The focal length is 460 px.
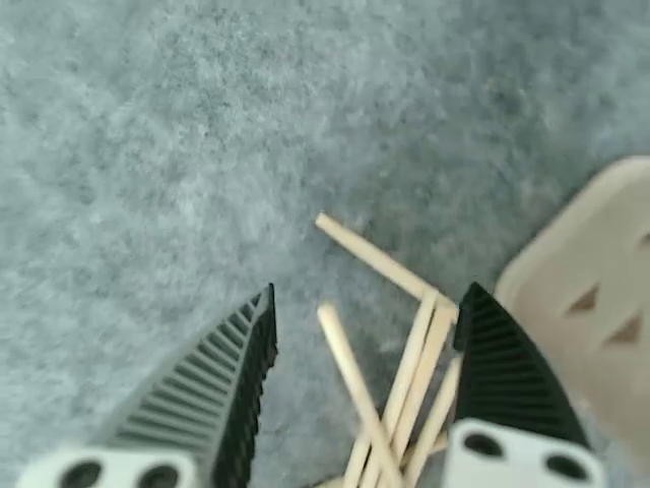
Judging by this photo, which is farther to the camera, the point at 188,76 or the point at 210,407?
the point at 188,76

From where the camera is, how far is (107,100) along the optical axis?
137 millimetres

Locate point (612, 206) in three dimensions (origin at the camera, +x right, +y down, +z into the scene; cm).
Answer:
(9.2, -1.1, 14.4)

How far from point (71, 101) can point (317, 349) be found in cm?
11.2

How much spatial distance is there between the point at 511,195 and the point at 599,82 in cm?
4.0

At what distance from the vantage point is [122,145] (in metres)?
0.141

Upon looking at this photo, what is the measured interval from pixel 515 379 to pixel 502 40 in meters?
0.097

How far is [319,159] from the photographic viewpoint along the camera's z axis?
0.145 meters

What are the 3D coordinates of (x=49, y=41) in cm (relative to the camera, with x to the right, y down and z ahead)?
(-7.6, -5.7, 13.1)

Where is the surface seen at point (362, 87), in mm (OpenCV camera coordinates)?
(14, -47, 139)

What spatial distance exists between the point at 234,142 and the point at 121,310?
69 millimetres

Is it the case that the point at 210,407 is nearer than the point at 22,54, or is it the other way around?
the point at 210,407

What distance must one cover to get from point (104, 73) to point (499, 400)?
133 mm

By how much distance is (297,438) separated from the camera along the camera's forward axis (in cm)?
17.6

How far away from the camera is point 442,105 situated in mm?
141

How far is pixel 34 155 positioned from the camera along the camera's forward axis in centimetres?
14.1

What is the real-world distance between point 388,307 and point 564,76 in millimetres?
90

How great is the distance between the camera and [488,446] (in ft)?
0.245

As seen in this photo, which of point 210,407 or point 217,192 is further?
point 217,192

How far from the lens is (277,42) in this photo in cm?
13.3

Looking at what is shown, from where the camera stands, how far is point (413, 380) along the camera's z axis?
0.154 meters
